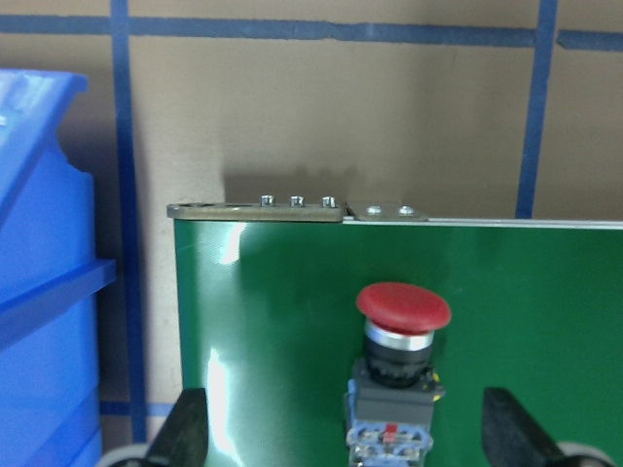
The red-capped button lies ahead of the gripper tips, along the gripper axis, by 0.05 m.
Relative to the jaws, the side-to-side position of the red-capped button is 0.03 m to the right.
